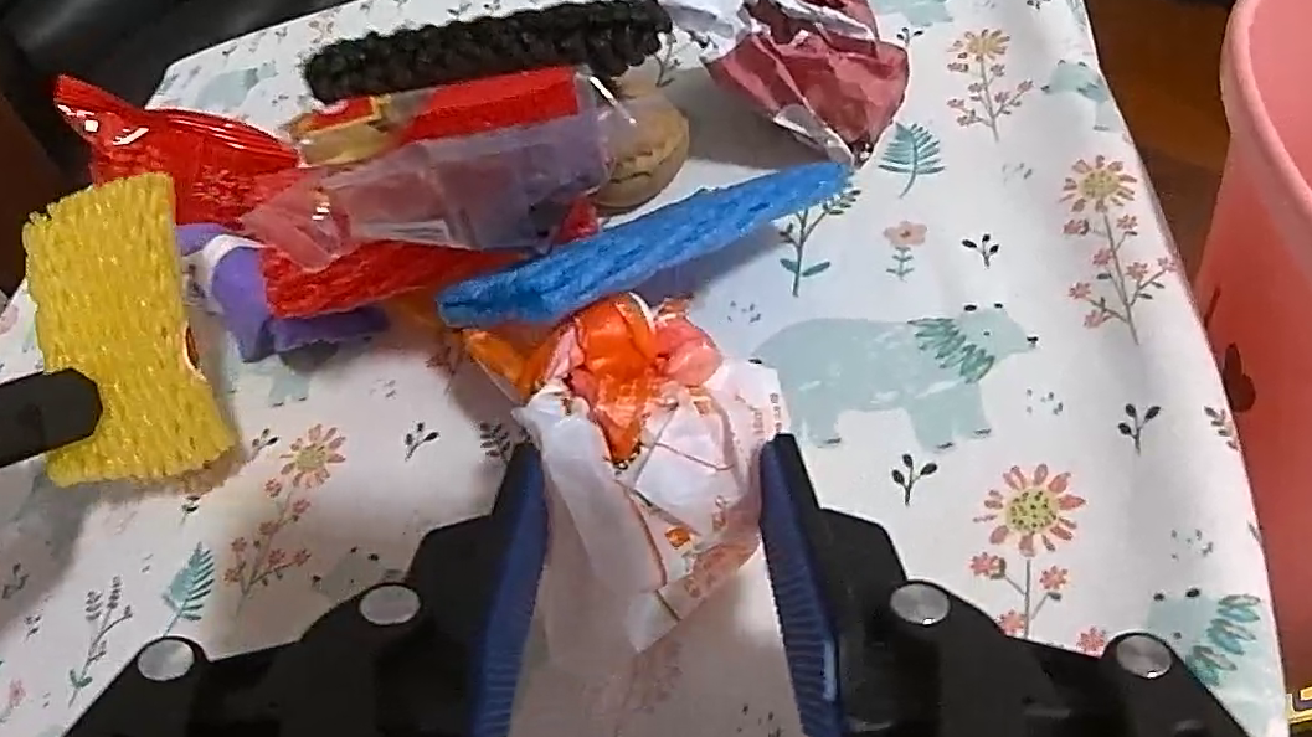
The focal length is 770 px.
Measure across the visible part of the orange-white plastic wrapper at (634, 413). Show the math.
Actual span ≈ 5.8 cm
Edges: (605, 301), (688, 613)
Span in pixels = sqrt((688 - 605)^2 + (613 - 301)^2) = 323 px
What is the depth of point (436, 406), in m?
0.200
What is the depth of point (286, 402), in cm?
21.4
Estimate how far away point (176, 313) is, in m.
0.171
